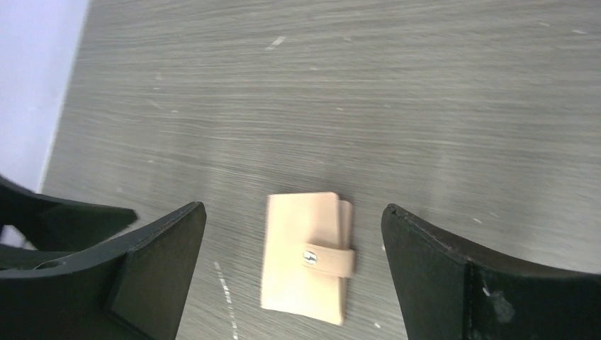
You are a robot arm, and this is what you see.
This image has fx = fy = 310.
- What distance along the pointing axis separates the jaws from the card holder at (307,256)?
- 3.0 centimeters
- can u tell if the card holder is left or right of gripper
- right
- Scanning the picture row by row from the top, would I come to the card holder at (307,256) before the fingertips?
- no
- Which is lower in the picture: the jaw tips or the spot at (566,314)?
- the spot at (566,314)
